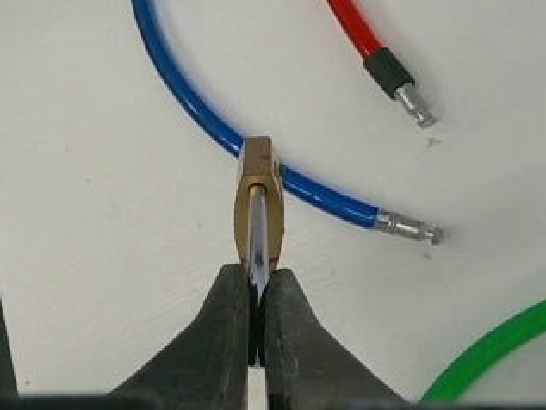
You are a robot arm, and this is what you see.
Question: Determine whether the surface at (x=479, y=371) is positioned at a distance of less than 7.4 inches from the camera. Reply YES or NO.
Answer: NO

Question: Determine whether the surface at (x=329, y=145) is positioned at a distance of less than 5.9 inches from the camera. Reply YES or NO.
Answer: NO

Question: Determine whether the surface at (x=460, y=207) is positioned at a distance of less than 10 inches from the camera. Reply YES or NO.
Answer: NO

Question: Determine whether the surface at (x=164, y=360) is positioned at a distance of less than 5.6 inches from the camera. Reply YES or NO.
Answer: YES

